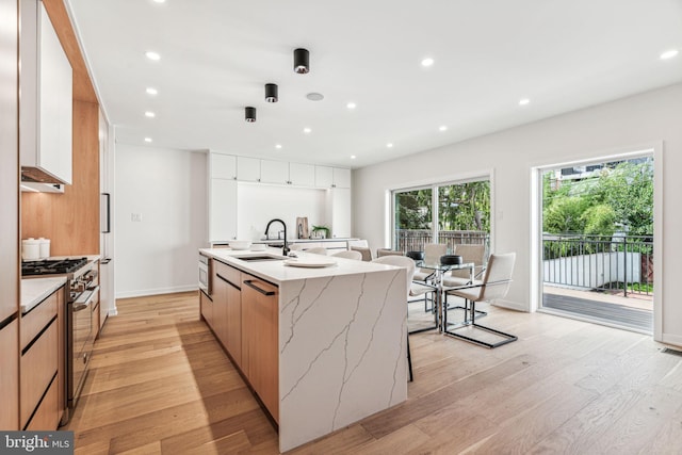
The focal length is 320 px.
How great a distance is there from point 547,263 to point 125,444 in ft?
17.8

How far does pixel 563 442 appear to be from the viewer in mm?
1716

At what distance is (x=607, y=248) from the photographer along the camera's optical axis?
14.5ft

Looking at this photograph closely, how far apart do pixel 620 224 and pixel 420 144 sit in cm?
287

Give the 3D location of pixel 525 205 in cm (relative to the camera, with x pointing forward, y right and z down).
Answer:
(430, 245, -30)

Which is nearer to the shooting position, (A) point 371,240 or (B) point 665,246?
(B) point 665,246

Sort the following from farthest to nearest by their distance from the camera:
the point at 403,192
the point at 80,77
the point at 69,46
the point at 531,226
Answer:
the point at 403,192 → the point at 531,226 → the point at 80,77 → the point at 69,46

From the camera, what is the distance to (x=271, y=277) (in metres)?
1.73

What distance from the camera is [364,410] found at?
6.28 feet

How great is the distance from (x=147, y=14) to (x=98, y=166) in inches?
76.2

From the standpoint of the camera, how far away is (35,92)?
1.81 metres

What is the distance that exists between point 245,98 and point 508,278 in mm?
3375

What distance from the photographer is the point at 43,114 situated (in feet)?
6.15

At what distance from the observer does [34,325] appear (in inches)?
55.9

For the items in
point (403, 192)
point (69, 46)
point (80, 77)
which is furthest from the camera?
point (403, 192)

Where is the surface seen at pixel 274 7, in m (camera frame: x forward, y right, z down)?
(2.01, -0.41, -1.36)

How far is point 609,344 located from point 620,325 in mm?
724

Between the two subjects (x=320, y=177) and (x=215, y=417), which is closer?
(x=215, y=417)

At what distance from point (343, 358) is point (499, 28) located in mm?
2386

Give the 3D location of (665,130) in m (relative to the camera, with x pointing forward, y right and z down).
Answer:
(3.15, 3.15, -0.94)

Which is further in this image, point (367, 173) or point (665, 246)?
point (367, 173)

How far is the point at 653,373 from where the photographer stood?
8.21 ft

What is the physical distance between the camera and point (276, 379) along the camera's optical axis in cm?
170
